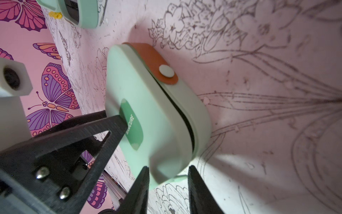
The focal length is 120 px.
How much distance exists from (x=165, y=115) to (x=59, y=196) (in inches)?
3.81

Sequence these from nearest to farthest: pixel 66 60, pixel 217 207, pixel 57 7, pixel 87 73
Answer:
pixel 217 207 < pixel 57 7 < pixel 87 73 < pixel 66 60

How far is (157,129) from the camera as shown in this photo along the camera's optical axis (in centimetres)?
8.4

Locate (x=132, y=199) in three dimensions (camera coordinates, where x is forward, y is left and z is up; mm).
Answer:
(64, 19, -47)

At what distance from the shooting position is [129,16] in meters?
0.12

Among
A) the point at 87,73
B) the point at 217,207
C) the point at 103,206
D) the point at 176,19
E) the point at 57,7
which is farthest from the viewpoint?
the point at 103,206

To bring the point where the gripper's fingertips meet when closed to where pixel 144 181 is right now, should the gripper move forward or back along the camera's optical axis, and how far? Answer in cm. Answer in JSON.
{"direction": "back", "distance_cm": 1.8}

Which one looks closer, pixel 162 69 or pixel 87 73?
pixel 162 69

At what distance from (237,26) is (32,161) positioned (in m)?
0.15

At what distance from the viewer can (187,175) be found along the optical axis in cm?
12.4

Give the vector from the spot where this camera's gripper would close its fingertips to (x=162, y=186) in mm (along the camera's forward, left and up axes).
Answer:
(72, 8, -56)

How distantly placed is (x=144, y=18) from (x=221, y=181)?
0.459ft

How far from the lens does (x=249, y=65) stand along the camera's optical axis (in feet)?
0.20

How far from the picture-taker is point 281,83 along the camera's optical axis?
5.5 centimetres

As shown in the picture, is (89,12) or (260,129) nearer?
(260,129)

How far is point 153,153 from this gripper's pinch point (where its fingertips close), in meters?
0.02

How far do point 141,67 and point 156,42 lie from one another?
29 millimetres

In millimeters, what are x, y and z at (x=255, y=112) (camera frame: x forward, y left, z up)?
(66, -48, -4)

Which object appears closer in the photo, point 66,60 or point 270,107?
point 270,107

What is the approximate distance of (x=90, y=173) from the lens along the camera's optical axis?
98mm

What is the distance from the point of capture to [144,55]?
0.09m

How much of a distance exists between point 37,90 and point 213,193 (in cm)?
62.6

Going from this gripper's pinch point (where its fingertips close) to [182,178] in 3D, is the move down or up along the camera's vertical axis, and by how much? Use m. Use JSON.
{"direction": "down", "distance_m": 0.024}

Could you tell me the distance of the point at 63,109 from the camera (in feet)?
1.57

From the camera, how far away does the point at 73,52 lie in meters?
0.29

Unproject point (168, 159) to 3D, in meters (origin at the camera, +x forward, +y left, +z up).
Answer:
(0.084, 0.000, -0.036)

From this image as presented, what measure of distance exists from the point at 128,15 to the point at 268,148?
0.15m
